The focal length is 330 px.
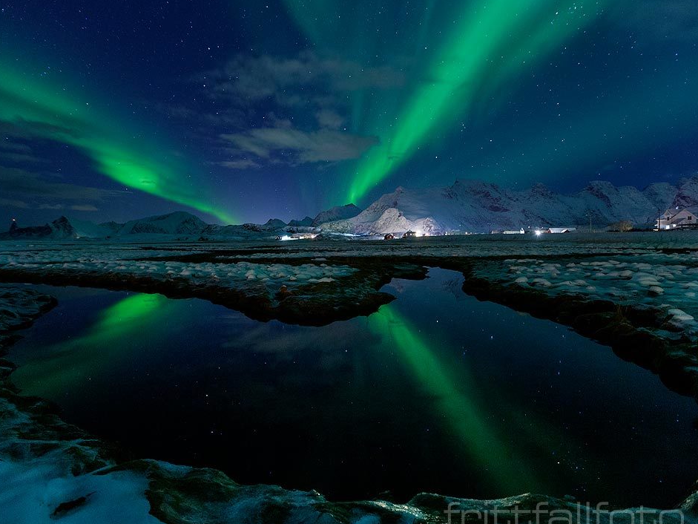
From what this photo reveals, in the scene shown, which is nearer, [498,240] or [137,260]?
[137,260]

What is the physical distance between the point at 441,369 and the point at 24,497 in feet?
19.5

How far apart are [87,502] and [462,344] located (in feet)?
24.4

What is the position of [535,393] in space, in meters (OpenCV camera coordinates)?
(3.13, 2.21, 5.52)

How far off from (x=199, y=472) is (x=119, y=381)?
12.4 feet

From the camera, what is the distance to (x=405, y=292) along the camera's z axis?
15.8 metres

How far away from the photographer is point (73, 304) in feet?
43.4

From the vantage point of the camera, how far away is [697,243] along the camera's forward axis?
121 ft

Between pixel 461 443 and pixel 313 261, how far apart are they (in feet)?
71.9

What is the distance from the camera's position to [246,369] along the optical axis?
6.64 m

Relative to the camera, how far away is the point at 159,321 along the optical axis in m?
10.4

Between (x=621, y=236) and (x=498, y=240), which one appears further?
(x=498, y=240)

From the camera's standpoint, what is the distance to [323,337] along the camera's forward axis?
8.75 m

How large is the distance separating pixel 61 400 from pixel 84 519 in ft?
13.1

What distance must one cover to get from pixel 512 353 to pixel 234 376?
590 centimetres

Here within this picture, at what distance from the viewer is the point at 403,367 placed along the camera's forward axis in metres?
6.74

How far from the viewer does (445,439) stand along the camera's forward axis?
430 cm

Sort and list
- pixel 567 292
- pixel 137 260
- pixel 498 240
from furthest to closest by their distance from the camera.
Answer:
pixel 498 240, pixel 137 260, pixel 567 292

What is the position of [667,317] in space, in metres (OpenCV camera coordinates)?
(7.22, 1.27, 7.42)

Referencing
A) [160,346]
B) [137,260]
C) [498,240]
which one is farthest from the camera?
[498,240]

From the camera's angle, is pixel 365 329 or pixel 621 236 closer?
pixel 365 329

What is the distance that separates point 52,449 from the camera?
3.56 meters

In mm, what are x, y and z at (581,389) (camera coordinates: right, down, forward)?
(3918, 2162, 5538)
